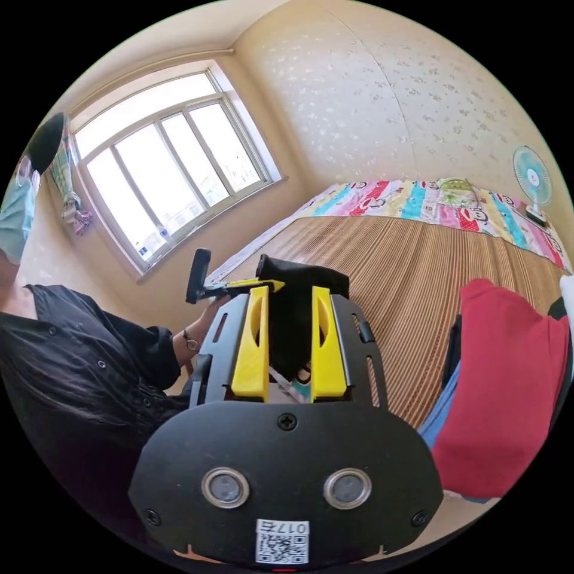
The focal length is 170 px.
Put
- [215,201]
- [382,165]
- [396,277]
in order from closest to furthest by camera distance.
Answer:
[396,277], [382,165], [215,201]

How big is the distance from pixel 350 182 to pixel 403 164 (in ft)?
2.168

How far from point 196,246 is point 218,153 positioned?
3.888ft

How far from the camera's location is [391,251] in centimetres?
64.4

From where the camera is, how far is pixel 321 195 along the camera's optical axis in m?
1.620

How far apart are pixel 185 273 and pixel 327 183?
6.492 ft

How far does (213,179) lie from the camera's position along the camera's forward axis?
5.080ft

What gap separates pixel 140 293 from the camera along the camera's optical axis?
4.328 ft

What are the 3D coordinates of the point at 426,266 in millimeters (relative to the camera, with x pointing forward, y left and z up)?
(511, -536, 106)

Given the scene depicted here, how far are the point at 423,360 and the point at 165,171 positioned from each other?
7.788 ft

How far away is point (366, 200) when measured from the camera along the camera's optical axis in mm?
1110

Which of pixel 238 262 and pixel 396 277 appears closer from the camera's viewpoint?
pixel 396 277

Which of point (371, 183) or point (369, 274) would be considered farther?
point (371, 183)

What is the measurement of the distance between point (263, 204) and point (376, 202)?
1302 millimetres

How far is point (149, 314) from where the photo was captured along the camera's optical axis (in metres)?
1.417

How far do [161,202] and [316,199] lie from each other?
65.05 inches

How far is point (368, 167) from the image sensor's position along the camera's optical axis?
1.316 m

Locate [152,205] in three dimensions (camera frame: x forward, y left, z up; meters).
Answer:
(1.250, 1.409, 0.912)

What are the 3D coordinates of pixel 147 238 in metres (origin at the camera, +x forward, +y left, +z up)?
(1.312, 1.453, 0.568)

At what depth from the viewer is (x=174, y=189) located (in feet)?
4.380

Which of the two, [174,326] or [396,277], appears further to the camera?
[174,326]

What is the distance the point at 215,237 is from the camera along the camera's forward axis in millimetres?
1640

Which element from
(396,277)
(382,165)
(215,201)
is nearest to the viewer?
(396,277)
